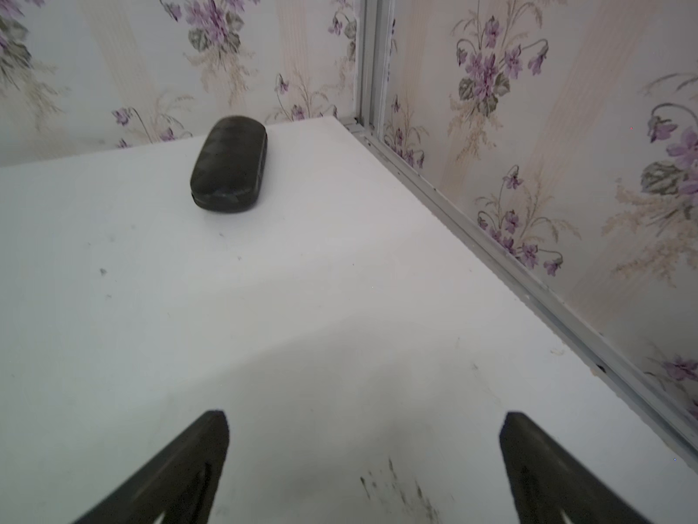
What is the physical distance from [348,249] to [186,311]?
0.452 feet

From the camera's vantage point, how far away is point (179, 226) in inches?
11.13

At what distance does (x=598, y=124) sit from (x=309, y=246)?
267mm

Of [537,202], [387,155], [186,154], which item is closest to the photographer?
[537,202]

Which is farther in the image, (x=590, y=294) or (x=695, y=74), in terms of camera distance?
(x=590, y=294)

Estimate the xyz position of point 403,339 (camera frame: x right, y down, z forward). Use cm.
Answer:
(4.0, 5.2, 21.0)

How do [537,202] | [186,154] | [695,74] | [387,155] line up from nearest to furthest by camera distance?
[695,74]
[537,202]
[186,154]
[387,155]

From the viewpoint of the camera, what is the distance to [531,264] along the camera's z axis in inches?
12.91

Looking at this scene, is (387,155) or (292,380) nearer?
(292,380)

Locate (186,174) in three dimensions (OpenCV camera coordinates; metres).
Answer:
(-0.186, -0.094, 0.343)

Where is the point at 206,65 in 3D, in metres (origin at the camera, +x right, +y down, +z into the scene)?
(-0.188, -0.242, 0.392)

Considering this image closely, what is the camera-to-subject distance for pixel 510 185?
33.0 centimetres

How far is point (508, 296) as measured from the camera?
240mm

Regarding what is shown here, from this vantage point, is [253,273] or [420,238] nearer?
[253,273]

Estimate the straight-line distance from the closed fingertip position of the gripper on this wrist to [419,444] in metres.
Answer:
0.093

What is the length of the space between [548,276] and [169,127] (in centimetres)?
51.4

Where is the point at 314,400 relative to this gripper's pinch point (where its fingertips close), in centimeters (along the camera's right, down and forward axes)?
(-2.4, 2.9, 8.6)

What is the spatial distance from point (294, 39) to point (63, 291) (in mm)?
392

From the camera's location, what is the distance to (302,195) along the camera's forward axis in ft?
1.057

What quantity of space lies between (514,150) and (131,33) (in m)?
0.455

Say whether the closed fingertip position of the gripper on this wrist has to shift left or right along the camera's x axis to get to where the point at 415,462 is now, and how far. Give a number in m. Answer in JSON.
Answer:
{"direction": "right", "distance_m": 0.033}

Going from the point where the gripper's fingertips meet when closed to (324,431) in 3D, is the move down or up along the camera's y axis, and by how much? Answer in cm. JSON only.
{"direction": "down", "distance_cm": 4.0}

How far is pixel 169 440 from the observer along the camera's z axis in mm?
165

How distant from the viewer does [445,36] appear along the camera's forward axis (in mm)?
352

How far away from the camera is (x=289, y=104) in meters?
0.464

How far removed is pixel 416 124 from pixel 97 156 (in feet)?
1.374

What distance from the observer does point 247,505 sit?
0.147 meters
